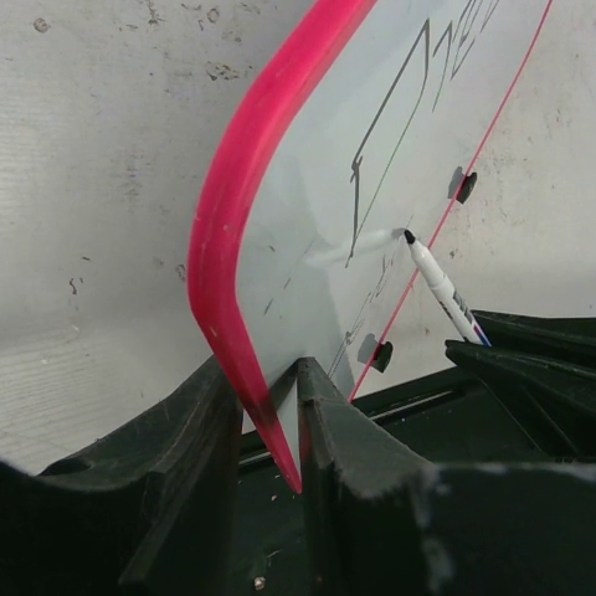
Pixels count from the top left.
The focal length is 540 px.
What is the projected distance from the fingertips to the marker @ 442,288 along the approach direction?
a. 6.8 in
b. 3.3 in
b
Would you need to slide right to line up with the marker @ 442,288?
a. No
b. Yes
b
